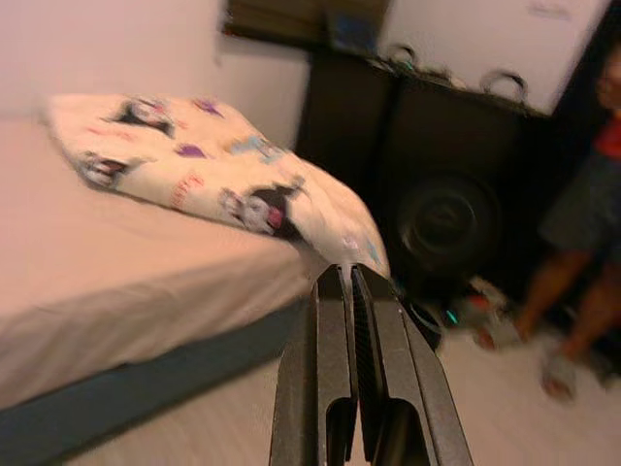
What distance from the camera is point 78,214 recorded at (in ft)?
2.82

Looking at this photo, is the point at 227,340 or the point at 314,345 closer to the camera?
the point at 314,345

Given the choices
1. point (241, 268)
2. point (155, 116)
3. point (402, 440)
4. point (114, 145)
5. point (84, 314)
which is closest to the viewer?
point (402, 440)

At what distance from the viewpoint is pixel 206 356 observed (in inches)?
36.91

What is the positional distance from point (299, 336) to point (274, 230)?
0.85 metres

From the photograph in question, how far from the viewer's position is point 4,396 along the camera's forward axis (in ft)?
2.10

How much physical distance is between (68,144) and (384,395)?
1.22m

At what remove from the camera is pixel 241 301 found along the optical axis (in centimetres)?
88.5

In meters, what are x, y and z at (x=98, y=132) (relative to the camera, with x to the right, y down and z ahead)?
(-0.611, -0.270, 1.118)

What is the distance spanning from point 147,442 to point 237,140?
2.886 ft

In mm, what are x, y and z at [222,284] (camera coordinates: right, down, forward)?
(-191, 123, 836)

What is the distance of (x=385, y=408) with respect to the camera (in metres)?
0.07

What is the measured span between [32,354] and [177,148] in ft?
2.22

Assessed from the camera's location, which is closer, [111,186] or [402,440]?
[402,440]

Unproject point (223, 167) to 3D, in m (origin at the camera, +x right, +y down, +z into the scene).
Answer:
(-0.227, -0.153, 1.007)

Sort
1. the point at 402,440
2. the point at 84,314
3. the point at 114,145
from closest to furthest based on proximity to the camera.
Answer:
the point at 402,440, the point at 84,314, the point at 114,145

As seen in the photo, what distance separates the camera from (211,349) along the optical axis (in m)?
0.93

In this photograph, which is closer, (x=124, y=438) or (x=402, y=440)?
(x=402, y=440)

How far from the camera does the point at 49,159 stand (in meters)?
1.02

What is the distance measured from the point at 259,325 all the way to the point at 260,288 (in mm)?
146

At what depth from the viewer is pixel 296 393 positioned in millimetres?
68

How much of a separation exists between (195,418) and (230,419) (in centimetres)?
8.6

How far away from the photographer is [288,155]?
1.06 meters
